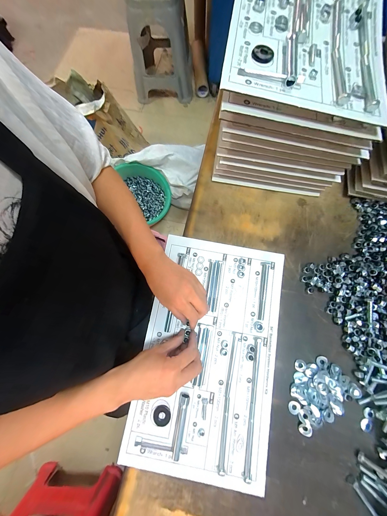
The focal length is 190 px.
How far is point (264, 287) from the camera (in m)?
0.36
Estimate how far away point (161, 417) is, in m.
0.31
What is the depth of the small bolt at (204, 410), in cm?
31.8
